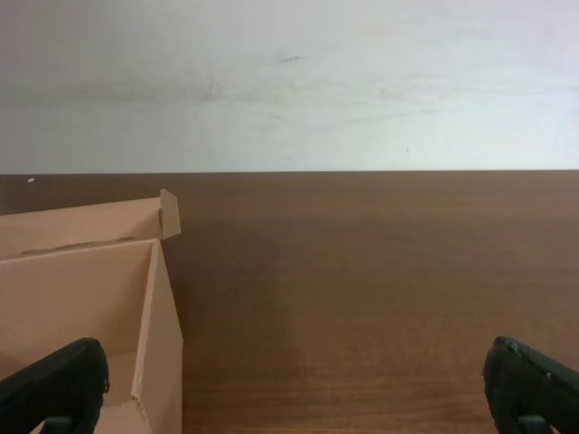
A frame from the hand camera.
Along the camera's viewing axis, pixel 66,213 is 39.3 centimetres out.
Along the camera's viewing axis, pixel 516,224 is 46.4 centimetres out.
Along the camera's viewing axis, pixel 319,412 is 26.5 centimetres out.
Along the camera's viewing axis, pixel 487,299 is 35.4 centimetres out.
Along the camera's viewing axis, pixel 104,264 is 28.2 centimetres out.
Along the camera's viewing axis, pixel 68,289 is 28.4 centimetres out.
